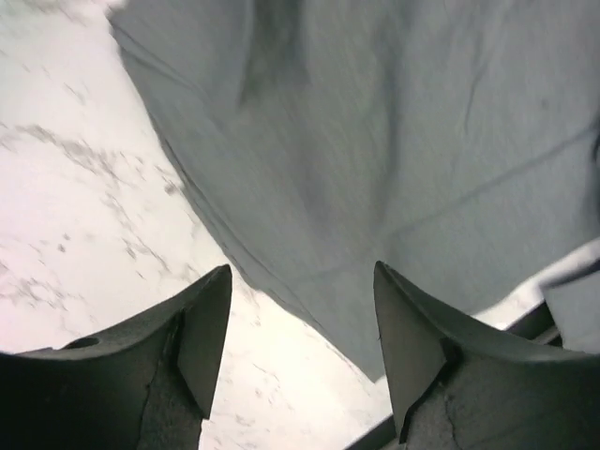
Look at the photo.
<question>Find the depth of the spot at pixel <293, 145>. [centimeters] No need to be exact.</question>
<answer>27 cm</answer>
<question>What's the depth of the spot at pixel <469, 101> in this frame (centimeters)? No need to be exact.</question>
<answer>25 cm</answer>
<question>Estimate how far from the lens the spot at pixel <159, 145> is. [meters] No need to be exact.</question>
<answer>0.29 m</answer>
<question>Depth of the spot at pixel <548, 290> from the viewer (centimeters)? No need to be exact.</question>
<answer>28 cm</answer>
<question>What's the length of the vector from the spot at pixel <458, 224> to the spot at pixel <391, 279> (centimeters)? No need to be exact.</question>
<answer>18 cm</answer>
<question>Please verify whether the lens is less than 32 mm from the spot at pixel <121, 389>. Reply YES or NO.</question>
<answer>NO</answer>
